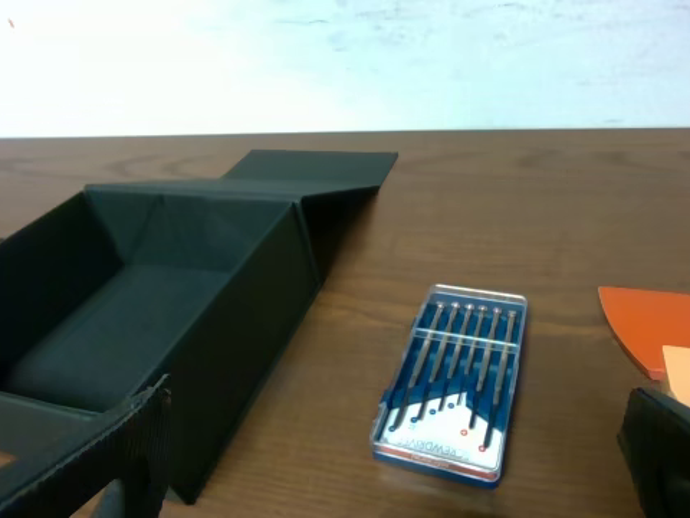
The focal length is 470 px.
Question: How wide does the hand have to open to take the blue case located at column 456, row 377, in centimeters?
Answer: 7 centimeters or so.

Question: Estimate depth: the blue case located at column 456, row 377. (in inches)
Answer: Roughly 11 inches from the viewpoint.

